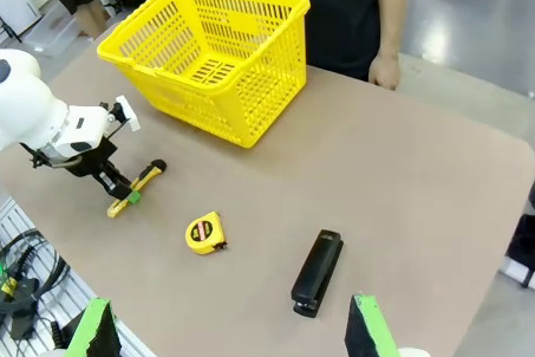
> Distance from the black stapler at pixel (308, 291) to the yellow basket at pixel (210, 50)?
A. 29 centimetres B. 14 centimetres C. 61 centimetres D. 7 centimetres
C.
> Let's figure out how wide the tape measure at pixel (206, 238) is.
A. 3 centimetres B. 1 centimetre C. 2 centimetres D. 6 centimetres
D.
> Give me the longest visible dimension of the black stapler.
A. 22 centimetres B. 12 centimetres C. 6 centimetres
B.
> Of the two, the yellow basket and the tape measure at pixel (206, 238), which is closest to the camera?
A. the tape measure B. the yellow basket
A.
> Checking: how far is the black stapler from my camera right now?
A. 102 centimetres B. 54 centimetres C. 193 centimetres
B.
